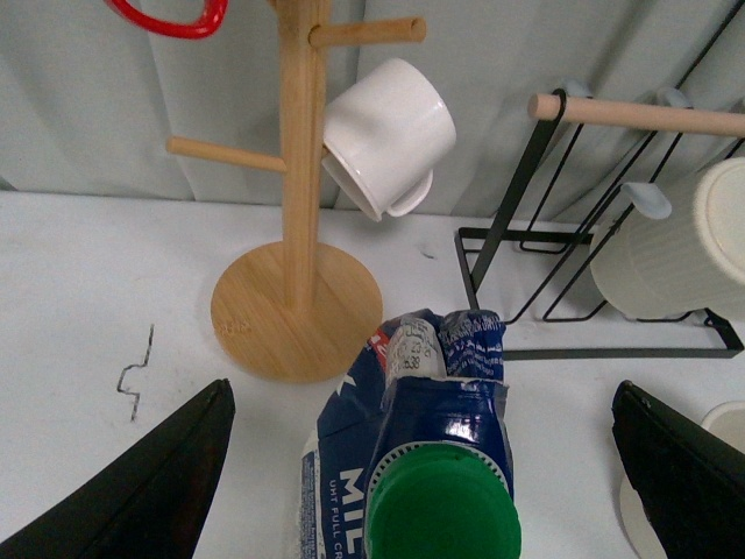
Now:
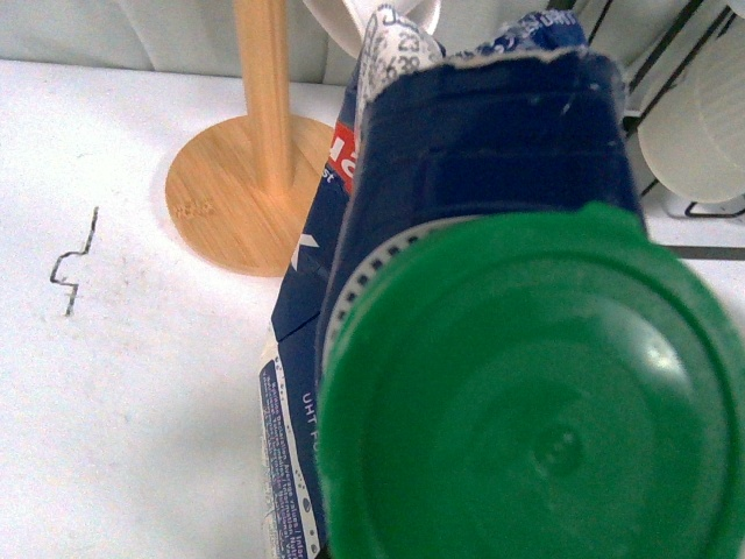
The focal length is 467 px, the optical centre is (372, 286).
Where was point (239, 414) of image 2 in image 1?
[275, 504]
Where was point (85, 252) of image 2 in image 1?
[144, 364]
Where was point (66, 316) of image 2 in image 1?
[131, 421]
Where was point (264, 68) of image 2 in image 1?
[301, 232]
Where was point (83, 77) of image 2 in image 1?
[137, 208]
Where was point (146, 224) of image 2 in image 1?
[193, 338]
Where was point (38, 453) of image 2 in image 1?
hidden
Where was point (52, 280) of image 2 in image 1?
[119, 390]
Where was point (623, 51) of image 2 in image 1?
[578, 189]
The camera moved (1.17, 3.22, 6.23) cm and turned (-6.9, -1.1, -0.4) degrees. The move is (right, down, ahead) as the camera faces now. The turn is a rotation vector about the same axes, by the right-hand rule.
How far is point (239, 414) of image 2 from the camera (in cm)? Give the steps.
Match in image 1: (275, 504)
Lens distortion: small
Without the rotation = (275, 504) rotated by (6.9, 1.1, 0.4) degrees = (287, 438)
Shift in x = 287 - 239 = 48 px
Pixels from centre = 287 - 372 = -85 px
Depth = (focal length * move right - pixels from centre * move ahead) / shift = (467 * 1.17 - (-85) * 6.23) / 48 = (546.39 - (-529.55)) / 48 = 1075.94 / 48 = 22.4 cm
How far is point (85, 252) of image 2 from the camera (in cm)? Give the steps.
Match in image 1: (144, 364)
Lens distortion: small
Without the rotation = (144, 364) rotated by (6.9, 1.1, 0.4) degrees = (157, 305)
Shift in x = 157 - 85 = 72 px
Pixels from centre = 157 - 372 = -215 px
Depth = (focal length * move right - pixels from centre * move ahead) / shift = (467 * 1.17 - (-215) * 6.23) / 72 = (546.39 - (-1339.45)) / 72 = 1885.84 / 72 = 26.2 cm
